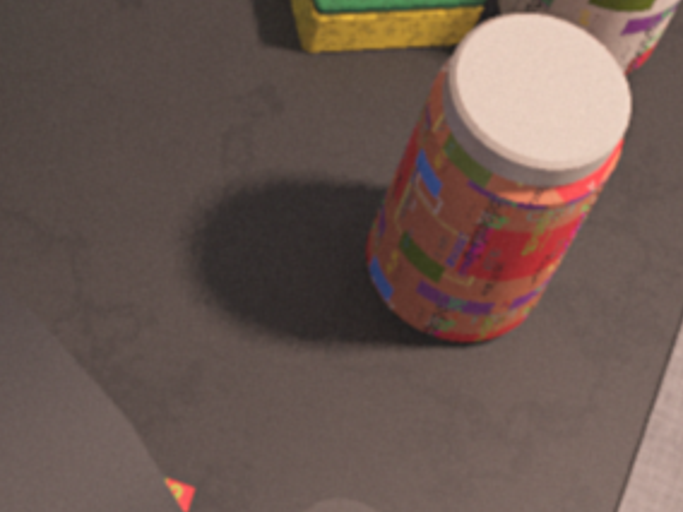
Does the surface at [306, 44] appear closer to the camera than the surface at [73, 417] in this picture? Answer: no
Camera distance of the surface at [147, 424]? Answer: Measured from the camera, the surface at [147, 424] is 90.3 centimeters away.
Camera-to-surface at [306, 27] range? Answer: In camera coordinates, the surface at [306, 27] has a depth of 99.0 centimeters.
What distance is the surface at [462, 234] from the camera at? Answer: The distance between the lens and the surface at [462, 234] is 88.1 centimeters.
Now find how far the surface at [306, 27] is from the surface at [462, 234]. Answer: The surface at [306, 27] lies at a distance from the surface at [462, 234] of about 14.7 centimeters.
What depth would a depth sensor at the camera report for the surface at [535, 217]? Answer: Seen from the camera, the surface at [535, 217] lies at a depth of 86.5 centimeters.
